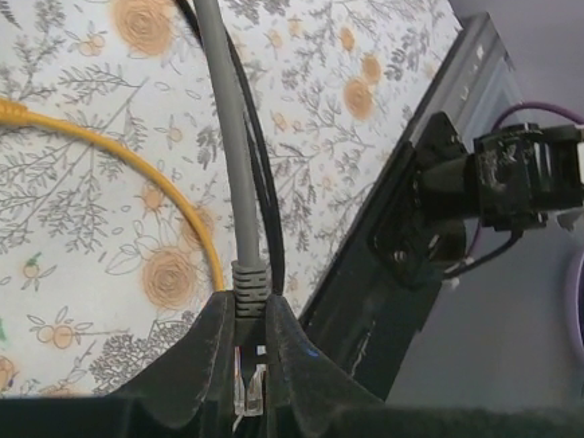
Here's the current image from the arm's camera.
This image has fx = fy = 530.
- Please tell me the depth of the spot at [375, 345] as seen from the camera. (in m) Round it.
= 0.48
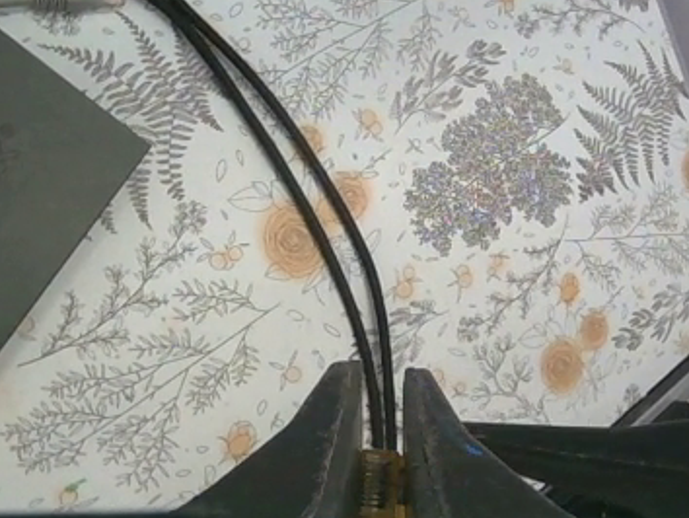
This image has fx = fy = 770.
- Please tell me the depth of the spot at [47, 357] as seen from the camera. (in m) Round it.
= 0.38
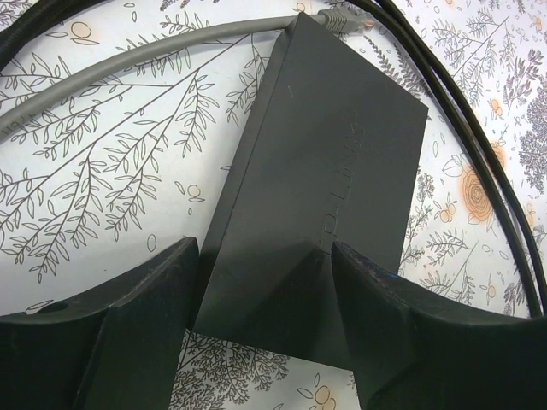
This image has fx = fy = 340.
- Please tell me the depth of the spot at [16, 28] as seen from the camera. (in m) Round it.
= 0.12
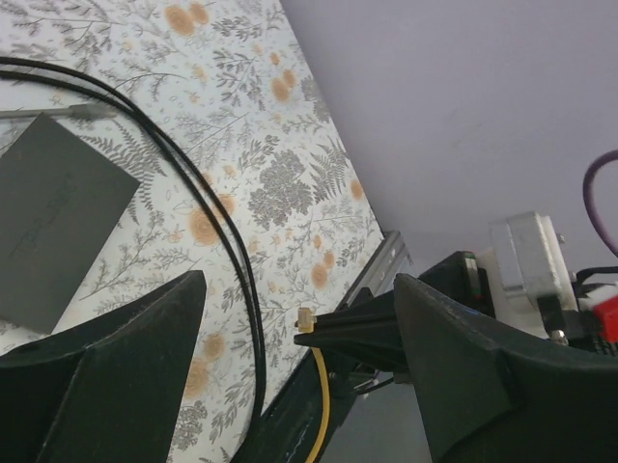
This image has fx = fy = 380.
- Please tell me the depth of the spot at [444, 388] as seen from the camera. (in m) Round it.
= 0.09
